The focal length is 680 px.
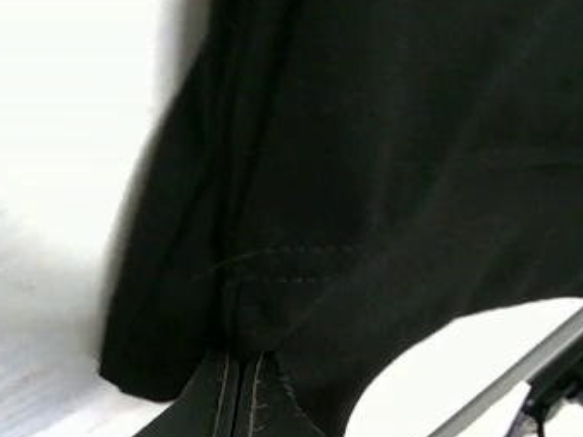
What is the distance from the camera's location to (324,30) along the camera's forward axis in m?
0.129

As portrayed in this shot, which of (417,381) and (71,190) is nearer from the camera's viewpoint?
(71,190)

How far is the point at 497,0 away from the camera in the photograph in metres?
0.166

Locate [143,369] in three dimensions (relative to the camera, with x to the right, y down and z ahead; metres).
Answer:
(-0.033, 0.034, 0.148)

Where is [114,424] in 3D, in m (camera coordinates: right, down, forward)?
(-0.044, 0.051, 0.162)

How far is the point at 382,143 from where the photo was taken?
15.2 centimetres

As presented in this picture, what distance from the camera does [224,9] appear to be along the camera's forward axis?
11.8cm

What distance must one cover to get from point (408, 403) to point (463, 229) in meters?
0.127

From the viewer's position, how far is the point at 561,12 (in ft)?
0.629

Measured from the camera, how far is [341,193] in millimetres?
148

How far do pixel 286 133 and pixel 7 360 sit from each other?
70 mm

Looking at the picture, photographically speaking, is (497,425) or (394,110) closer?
(394,110)

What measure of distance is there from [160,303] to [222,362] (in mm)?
21

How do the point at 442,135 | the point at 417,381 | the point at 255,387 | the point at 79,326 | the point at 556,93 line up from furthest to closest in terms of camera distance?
the point at 417,381 > the point at 556,93 > the point at 442,135 > the point at 79,326 > the point at 255,387

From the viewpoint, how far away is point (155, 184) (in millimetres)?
129

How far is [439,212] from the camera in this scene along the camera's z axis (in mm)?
193

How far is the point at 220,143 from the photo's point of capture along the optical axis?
0.129 meters

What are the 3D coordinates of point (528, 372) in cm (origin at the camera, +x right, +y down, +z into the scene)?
(15.9, 10.3, 44.8)

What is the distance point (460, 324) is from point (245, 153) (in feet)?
0.633

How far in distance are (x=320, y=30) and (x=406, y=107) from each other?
0.121 ft

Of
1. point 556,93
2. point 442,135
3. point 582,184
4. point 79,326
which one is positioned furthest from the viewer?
point 582,184

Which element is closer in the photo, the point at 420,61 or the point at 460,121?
the point at 420,61
